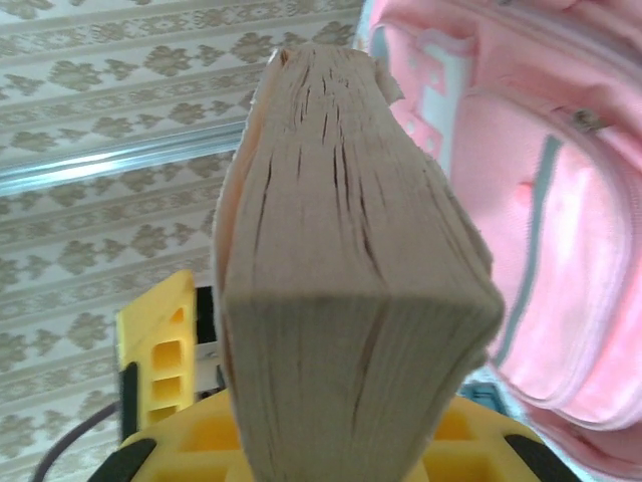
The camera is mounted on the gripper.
What is the depth value of the point at x=24, y=345?
684 millimetres.
The point at x=542, y=227 or the point at x=150, y=98, farther from camera?
The point at x=150, y=98.
In three-dimensional space, how far apart are the point at x=82, y=135 and the point at x=49, y=126?
54 millimetres.
depth from camera for the point at x=82, y=135
712 millimetres.
I'm checking: the point at x=177, y=258 further than 1000 millimetres from the camera? Reply YES or NO.
NO.
Find which of the point at x=49, y=126 and the point at x=157, y=20 lies farther from the camera.
The point at x=49, y=126.
